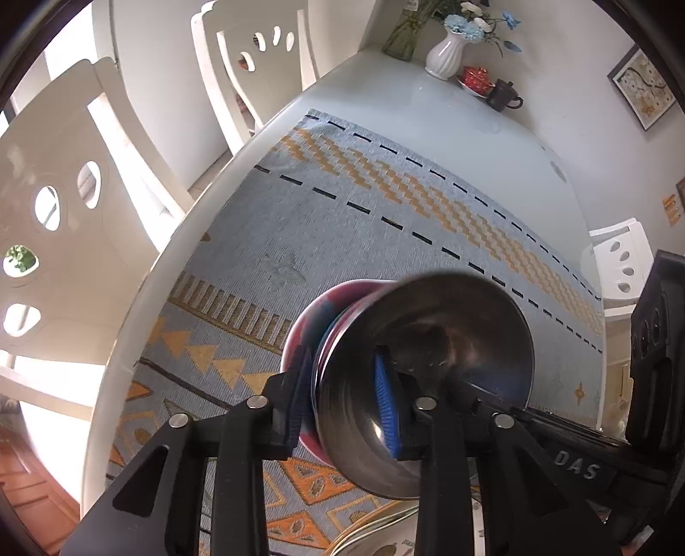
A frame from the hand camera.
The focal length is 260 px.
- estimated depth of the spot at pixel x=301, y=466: 17 cm
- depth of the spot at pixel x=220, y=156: 110 cm
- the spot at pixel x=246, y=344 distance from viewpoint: 20 cm
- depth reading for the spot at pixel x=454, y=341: 15 cm
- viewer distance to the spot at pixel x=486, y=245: 31 cm
